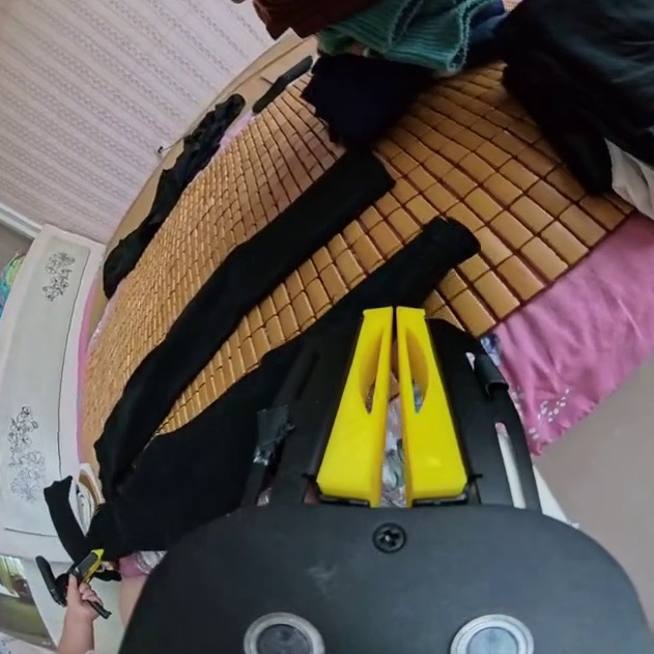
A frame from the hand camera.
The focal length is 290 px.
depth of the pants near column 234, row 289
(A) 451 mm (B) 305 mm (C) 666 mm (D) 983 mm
(A) 451 mm
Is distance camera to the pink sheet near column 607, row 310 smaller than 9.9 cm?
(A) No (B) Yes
(A) No
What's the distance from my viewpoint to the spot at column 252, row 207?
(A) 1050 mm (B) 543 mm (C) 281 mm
(B) 543 mm
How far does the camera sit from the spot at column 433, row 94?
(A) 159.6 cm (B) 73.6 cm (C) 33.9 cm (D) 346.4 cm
(C) 33.9 cm
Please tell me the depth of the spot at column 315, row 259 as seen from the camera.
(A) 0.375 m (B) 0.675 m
(A) 0.375 m
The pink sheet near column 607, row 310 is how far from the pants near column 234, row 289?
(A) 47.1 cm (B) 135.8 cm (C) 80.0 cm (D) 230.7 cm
(A) 47.1 cm
